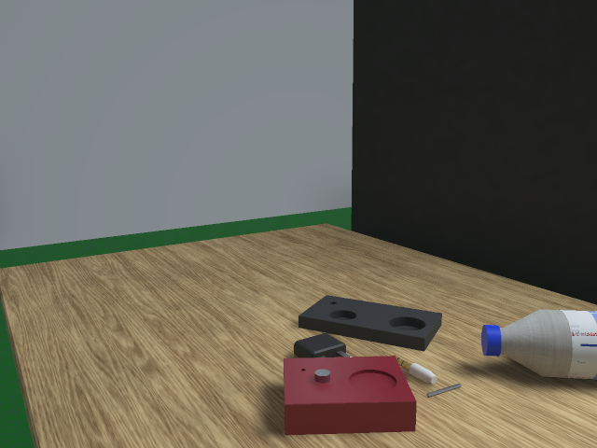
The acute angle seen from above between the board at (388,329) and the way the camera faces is 63°.
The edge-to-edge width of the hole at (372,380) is 4 centimetres.
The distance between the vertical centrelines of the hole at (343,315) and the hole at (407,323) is 8 centimetres.
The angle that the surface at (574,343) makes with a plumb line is 25°.
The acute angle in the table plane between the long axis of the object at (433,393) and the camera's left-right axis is 28°.
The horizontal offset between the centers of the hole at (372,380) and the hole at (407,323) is 17 centimetres.
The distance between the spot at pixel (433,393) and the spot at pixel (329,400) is 11 centimetres.
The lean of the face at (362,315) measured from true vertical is 90°.
